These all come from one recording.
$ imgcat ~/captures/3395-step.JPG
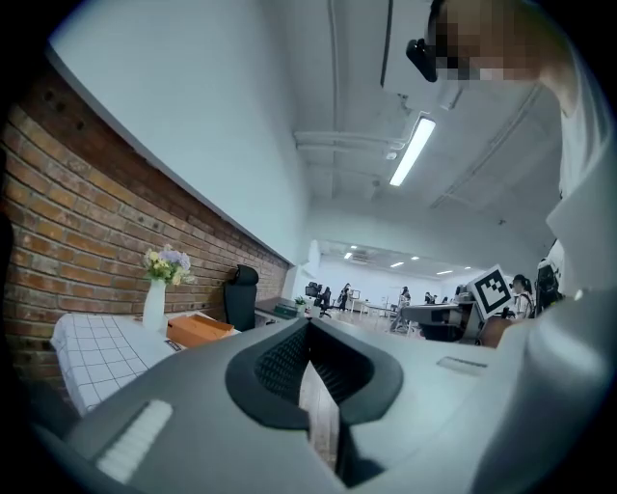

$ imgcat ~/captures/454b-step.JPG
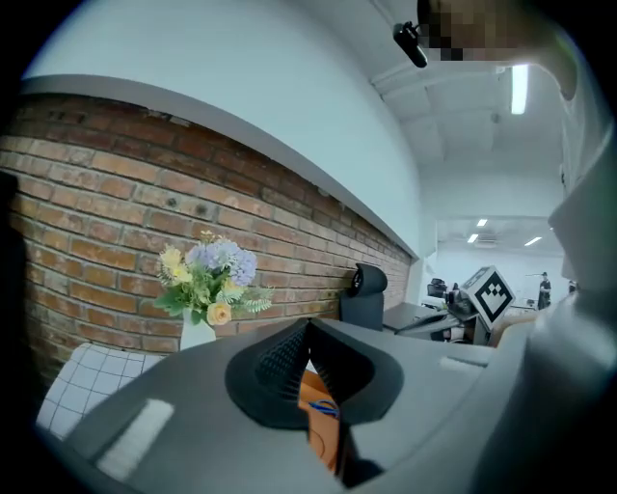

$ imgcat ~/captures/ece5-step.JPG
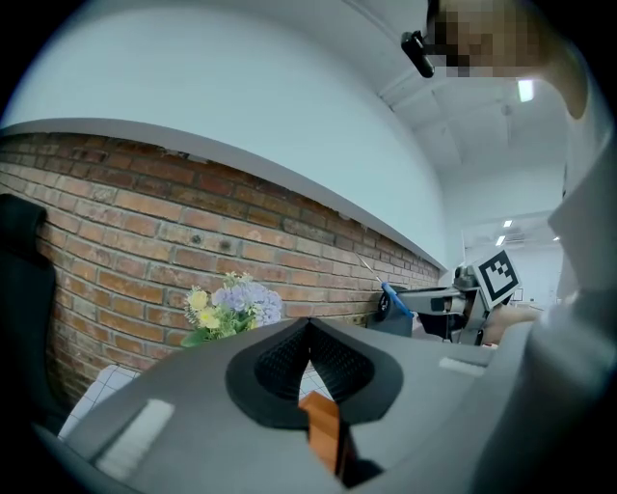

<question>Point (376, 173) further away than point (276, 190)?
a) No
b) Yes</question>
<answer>b</answer>
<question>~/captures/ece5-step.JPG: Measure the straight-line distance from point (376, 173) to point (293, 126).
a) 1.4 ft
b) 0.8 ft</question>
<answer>a</answer>
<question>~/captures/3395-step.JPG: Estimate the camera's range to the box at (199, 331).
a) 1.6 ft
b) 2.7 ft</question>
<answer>a</answer>
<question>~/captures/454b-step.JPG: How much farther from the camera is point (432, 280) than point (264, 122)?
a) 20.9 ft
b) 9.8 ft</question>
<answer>b</answer>
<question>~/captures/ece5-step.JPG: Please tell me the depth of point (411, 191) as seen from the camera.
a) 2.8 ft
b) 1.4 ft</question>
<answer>a</answer>
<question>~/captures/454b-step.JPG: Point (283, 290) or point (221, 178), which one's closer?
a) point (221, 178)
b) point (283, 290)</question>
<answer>a</answer>
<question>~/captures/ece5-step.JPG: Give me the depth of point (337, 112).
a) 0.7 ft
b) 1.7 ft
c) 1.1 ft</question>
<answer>b</answer>
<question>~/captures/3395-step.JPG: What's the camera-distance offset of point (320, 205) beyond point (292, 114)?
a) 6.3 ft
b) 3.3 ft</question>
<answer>a</answer>
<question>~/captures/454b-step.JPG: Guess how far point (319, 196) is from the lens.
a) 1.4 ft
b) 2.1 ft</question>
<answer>b</answer>
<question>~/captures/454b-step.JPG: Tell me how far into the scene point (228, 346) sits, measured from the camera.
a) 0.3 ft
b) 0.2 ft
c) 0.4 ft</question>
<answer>b</answer>
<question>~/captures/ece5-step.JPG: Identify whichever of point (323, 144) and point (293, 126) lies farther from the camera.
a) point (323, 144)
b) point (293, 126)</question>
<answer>a</answer>
